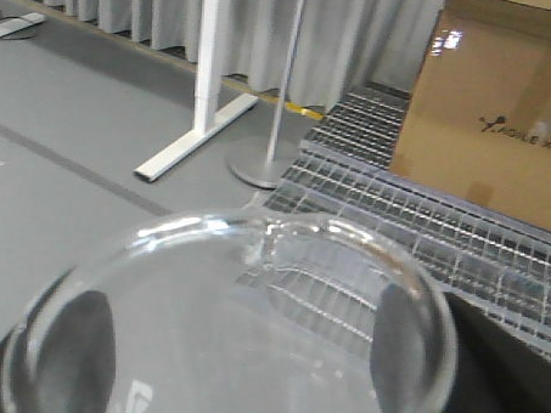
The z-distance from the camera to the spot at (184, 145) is 73.4 in.
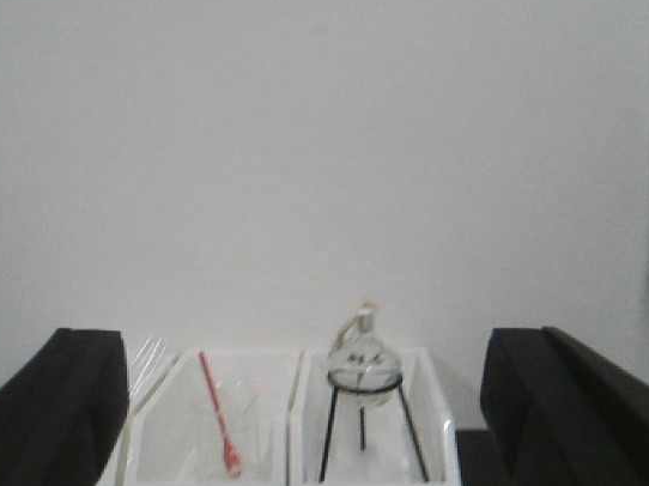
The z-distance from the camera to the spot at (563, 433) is 3.5 in.
